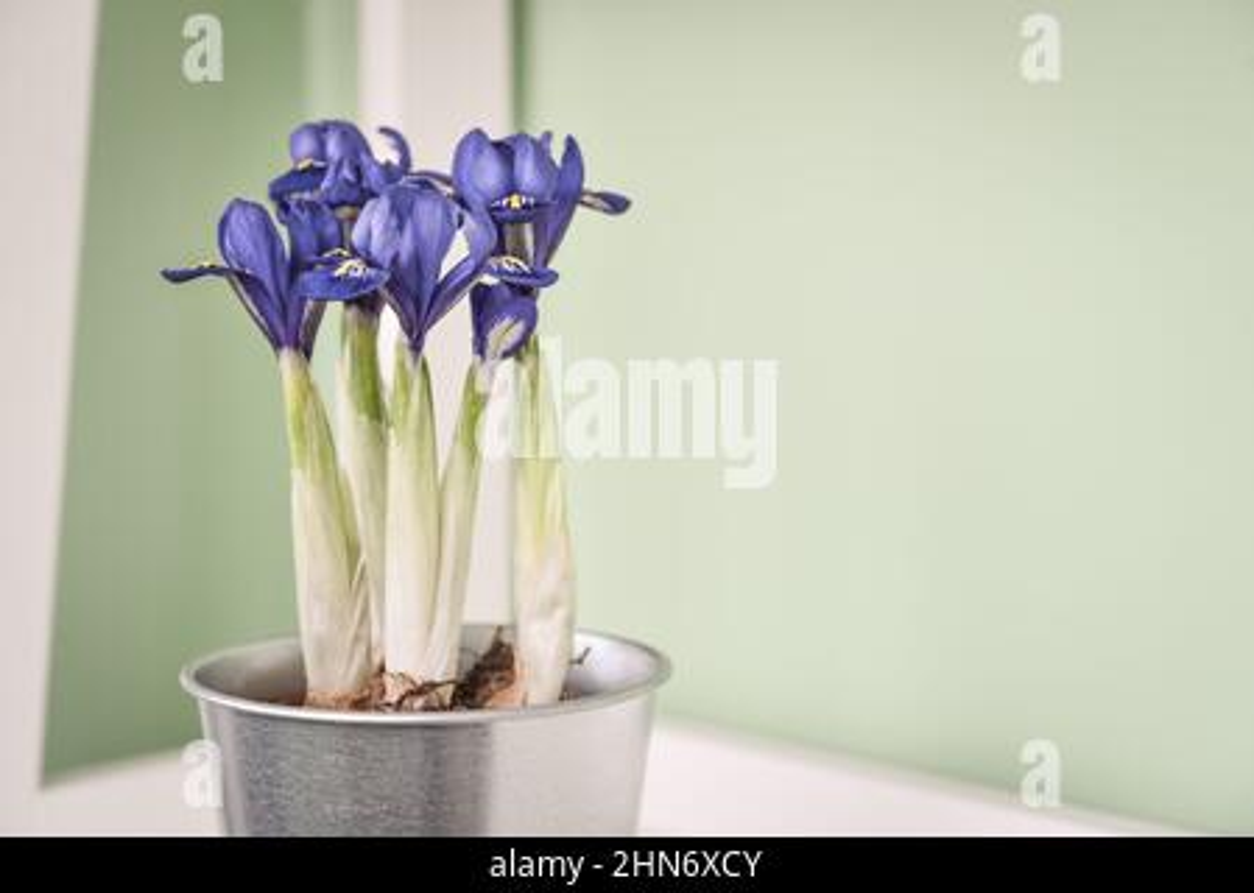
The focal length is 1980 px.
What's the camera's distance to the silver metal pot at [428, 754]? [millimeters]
461 millimeters.
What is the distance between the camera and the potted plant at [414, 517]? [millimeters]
489 millimeters.
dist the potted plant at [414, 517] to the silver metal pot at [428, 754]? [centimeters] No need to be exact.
6 centimeters.
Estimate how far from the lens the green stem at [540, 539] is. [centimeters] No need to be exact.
50 centimeters.
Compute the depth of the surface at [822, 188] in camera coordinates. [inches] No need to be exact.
25 inches.
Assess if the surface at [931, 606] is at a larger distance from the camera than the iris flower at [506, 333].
Yes.
